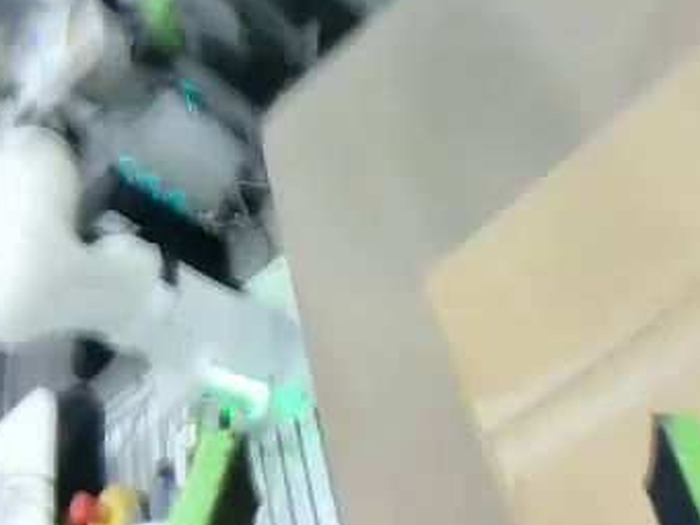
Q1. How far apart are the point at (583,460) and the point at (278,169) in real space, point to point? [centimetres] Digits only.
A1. 56.5

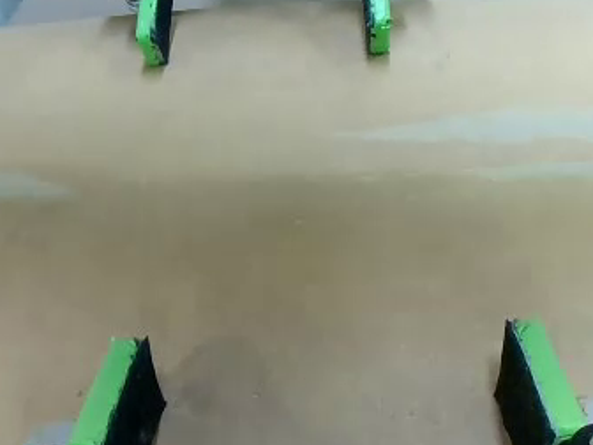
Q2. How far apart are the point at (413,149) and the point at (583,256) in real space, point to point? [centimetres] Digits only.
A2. 6.8

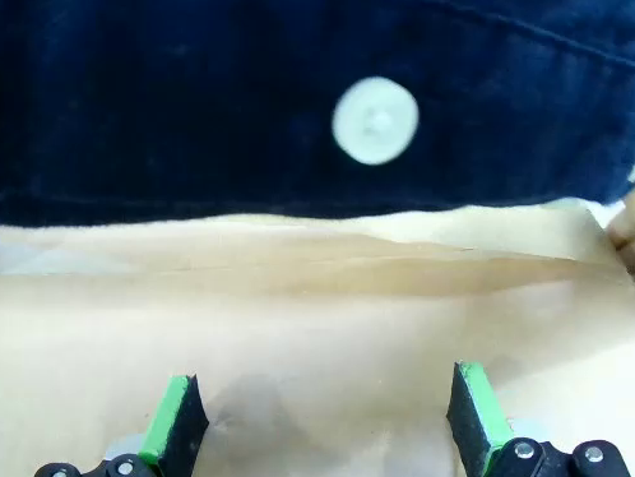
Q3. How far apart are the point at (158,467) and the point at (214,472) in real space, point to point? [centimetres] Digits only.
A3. 4.1

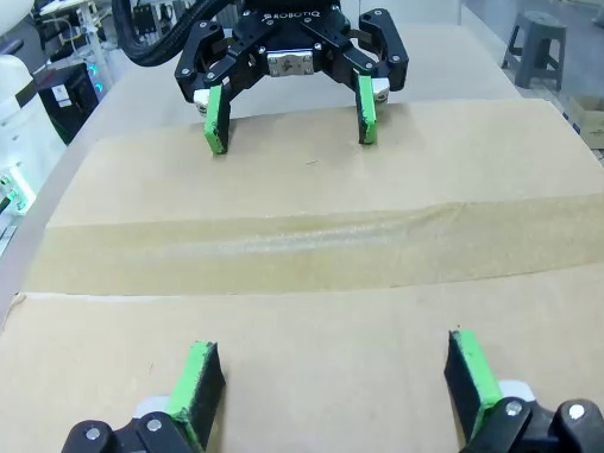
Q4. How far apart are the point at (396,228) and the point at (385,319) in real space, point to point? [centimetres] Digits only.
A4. 5.1

